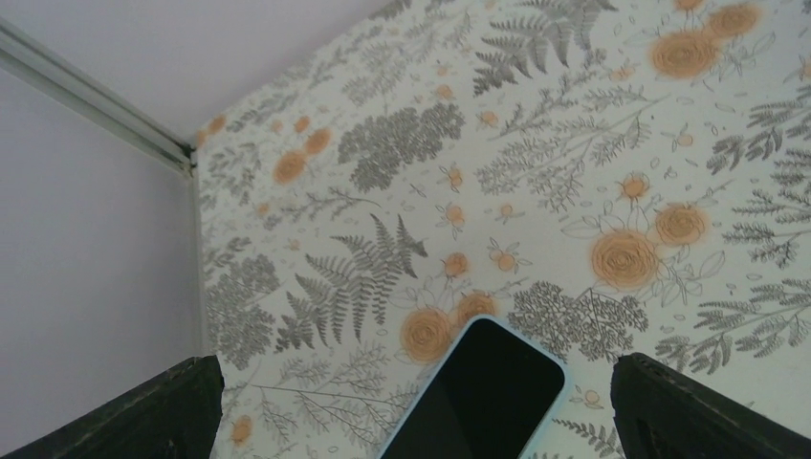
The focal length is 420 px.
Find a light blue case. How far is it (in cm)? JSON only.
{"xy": [566, 388], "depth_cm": 25.0}
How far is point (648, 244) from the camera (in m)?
0.271
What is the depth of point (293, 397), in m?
0.328
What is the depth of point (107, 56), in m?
0.448
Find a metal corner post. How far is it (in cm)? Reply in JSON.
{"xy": [96, 100], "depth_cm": 45.8}
